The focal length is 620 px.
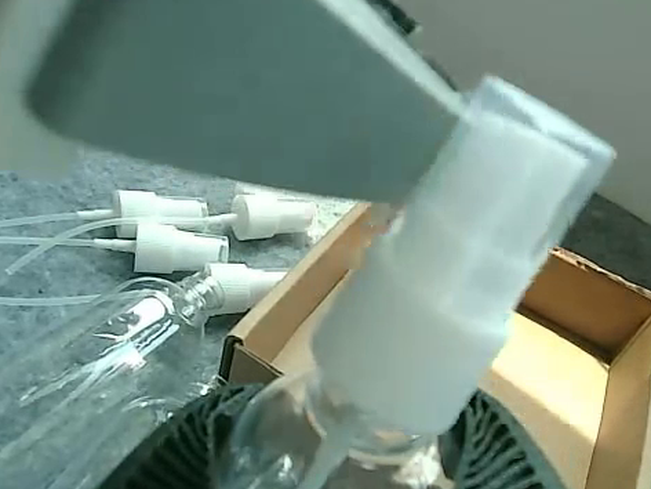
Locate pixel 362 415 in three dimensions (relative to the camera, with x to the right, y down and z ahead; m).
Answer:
(0.006, 0.027, 0.096)

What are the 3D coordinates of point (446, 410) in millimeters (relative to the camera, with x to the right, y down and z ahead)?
(19, 26, 94)

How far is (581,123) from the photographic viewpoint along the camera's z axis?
43.3cm

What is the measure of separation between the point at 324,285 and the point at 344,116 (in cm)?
21.7

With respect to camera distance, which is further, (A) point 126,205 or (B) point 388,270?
(A) point 126,205

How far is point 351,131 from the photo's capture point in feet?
0.234

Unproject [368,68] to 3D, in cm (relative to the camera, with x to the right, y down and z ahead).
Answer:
(0.5, -1.9, 6.7)

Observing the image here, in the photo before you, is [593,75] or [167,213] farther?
[593,75]

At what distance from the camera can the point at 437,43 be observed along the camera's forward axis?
479mm

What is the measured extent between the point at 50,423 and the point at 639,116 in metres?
0.385

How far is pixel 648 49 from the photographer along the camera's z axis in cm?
38.8

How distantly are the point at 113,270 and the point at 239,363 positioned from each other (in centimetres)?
9.7

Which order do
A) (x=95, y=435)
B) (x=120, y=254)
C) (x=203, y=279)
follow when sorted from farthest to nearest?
(x=120, y=254) > (x=203, y=279) > (x=95, y=435)

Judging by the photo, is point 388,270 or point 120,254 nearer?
point 388,270

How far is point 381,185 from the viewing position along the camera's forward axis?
3.19 inches

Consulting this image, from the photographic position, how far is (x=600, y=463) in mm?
251

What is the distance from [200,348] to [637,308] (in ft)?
0.685

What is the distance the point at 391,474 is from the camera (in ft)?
0.332

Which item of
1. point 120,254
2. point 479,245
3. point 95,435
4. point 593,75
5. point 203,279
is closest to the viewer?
point 479,245

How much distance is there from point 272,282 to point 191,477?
0.615ft

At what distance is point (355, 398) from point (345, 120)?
44mm

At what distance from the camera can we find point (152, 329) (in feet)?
0.871

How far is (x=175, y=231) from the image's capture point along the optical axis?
0.287 m
